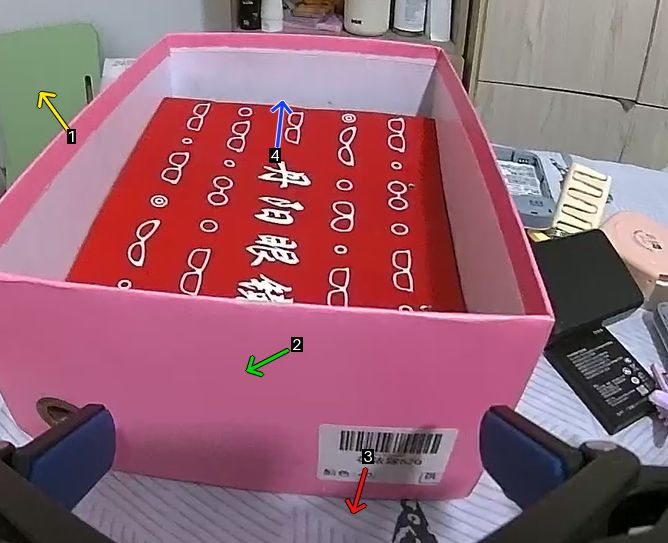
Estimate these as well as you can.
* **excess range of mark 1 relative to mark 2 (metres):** 1.26
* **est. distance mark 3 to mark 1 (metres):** 1.61
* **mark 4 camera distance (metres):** 0.42
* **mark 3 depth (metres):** 0.23
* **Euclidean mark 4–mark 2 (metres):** 0.29
